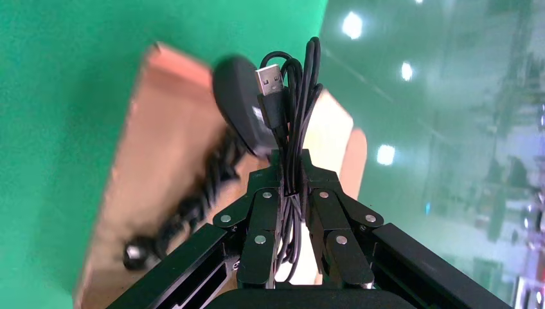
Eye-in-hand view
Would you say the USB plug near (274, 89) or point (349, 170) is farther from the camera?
Point (349, 170)
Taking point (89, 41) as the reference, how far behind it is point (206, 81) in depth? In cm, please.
5 cm
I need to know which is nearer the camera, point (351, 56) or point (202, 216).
Point (202, 216)
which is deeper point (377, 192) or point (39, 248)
Point (377, 192)
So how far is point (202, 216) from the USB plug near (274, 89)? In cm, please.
24 cm
